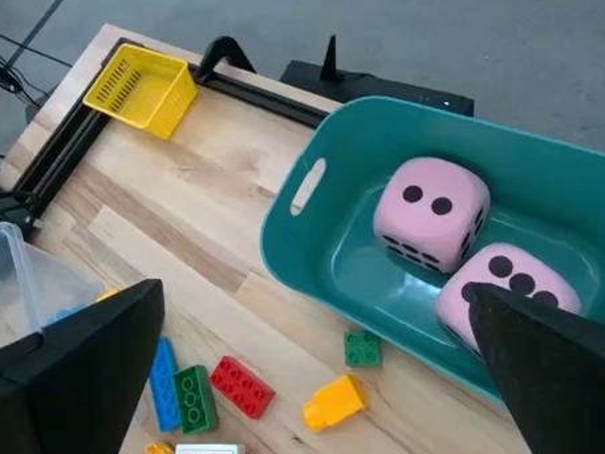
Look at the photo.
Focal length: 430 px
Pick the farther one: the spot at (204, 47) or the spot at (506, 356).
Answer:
The spot at (204, 47)
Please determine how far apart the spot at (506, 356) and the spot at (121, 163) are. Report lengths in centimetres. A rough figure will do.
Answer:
64 cm
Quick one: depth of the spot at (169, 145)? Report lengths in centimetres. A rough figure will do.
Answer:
62 cm
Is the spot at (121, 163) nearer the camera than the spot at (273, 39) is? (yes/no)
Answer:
Yes
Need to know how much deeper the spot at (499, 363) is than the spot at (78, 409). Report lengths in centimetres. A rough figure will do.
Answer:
3 cm
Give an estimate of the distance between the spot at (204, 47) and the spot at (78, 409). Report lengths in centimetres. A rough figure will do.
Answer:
215 cm
